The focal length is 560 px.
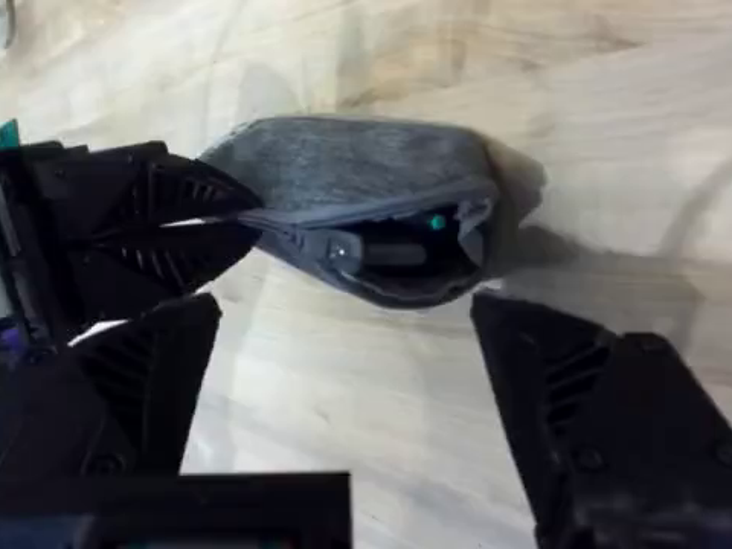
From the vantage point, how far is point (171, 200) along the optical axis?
27.4cm

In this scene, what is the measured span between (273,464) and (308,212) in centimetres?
28.6

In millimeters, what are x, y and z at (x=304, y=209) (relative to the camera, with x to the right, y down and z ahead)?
(-29, -30, 258)

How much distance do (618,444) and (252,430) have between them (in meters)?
0.407

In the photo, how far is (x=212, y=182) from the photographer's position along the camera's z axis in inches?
10.80

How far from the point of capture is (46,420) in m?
0.119

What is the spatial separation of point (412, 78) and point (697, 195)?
0.155 m

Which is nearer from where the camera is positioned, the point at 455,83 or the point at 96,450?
the point at 96,450

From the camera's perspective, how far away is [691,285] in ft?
0.756

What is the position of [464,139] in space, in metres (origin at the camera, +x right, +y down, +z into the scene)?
(0.047, -0.065, 0.270)

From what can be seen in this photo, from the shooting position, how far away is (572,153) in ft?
0.834

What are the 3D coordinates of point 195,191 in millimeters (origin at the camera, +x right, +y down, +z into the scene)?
(-85, -42, 275)

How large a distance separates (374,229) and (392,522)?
22.5 cm

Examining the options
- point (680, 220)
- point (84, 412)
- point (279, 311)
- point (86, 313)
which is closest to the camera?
point (84, 412)

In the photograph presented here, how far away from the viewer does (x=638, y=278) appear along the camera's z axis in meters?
0.244

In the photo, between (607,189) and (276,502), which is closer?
(276,502)

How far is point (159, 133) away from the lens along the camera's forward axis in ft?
1.691

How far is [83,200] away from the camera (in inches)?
10.37

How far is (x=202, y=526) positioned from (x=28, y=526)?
30 millimetres

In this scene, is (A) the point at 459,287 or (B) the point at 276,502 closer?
(B) the point at 276,502

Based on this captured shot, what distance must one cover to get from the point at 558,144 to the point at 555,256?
52mm

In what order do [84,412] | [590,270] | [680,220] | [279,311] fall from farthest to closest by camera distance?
[279,311], [590,270], [680,220], [84,412]

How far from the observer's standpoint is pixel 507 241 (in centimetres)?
28.4
